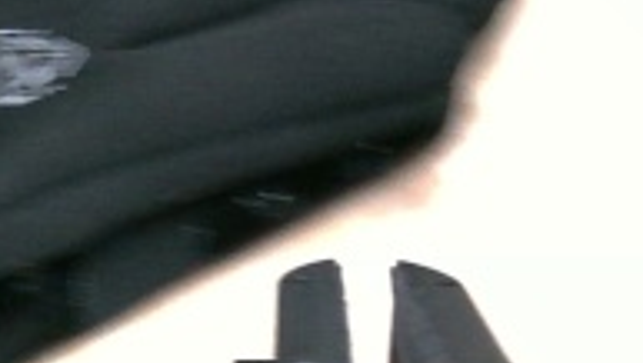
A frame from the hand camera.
From the look of it, the spot at (x=638, y=8) is 17.0 cm from the camera.
In this image, the depth of the spot at (x=211, y=244) is roughly 12.3 cm.
The Euclidean distance from the spot at (x=638, y=8) to the spot at (x=161, y=194) measures 11.7 cm.
The spot at (x=431, y=194) has a depth from the camera of 14.0 cm.
Comparing the spot at (x=501, y=108) and the spot at (x=174, y=261), the smaller distance from the camera belongs to the spot at (x=174, y=261).
In this image, the depth of the spot at (x=161, y=194) is roughly 11.8 cm.
From where the picture was taken, the spot at (x=458, y=218) is about 14.0 cm away.
Measured in 3D, the distance from the spot at (x=431, y=194) to the spot at (x=501, y=108) is 2.9 cm.
